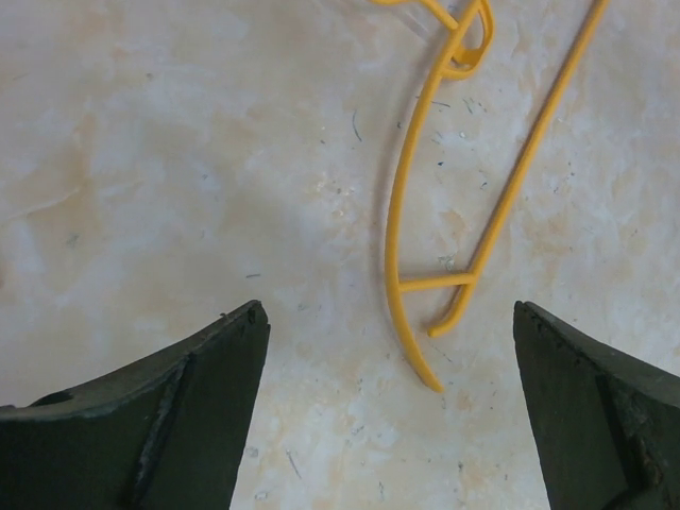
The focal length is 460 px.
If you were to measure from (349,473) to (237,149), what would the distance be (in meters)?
0.189

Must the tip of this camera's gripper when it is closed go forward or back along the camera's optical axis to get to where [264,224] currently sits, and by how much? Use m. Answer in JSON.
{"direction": "forward", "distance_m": 0.102}

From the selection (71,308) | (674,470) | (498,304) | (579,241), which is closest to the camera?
(674,470)

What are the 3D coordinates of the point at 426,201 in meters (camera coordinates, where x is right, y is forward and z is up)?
(0.054, 0.280, 0.033)

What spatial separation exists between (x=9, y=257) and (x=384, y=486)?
0.733ft

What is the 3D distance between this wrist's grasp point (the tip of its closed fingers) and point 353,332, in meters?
0.118

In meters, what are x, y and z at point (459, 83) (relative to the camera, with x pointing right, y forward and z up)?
(0.077, 0.289, 0.111)

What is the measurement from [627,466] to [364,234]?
0.666 ft

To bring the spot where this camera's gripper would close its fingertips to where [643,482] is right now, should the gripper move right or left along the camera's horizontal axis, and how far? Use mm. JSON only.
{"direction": "right", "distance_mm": 32}

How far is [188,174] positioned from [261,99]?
56 mm

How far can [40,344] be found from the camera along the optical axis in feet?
0.724

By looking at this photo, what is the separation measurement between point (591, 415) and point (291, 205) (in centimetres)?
19.4

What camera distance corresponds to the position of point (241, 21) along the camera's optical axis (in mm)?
250

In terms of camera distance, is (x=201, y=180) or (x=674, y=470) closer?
(x=674, y=470)

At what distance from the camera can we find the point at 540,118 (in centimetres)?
30.7

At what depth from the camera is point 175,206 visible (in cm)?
23.8

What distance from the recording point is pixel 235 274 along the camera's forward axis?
24.6cm

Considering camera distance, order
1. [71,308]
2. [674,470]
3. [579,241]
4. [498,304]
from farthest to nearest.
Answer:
1. [579,241]
2. [498,304]
3. [71,308]
4. [674,470]

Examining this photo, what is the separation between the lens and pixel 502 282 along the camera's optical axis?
11.60 inches

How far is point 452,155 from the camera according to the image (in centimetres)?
28.6

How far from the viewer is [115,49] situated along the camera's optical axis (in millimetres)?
232

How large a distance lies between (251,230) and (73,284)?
84 millimetres

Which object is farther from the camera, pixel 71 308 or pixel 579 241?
pixel 579 241

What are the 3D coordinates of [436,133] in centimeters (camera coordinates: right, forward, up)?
(6.1, 28.4, 7.6)

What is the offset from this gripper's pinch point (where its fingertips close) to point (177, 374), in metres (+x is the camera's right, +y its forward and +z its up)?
(-0.048, -0.056, -0.004)

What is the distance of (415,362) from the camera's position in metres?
0.269

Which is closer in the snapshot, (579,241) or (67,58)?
(67,58)
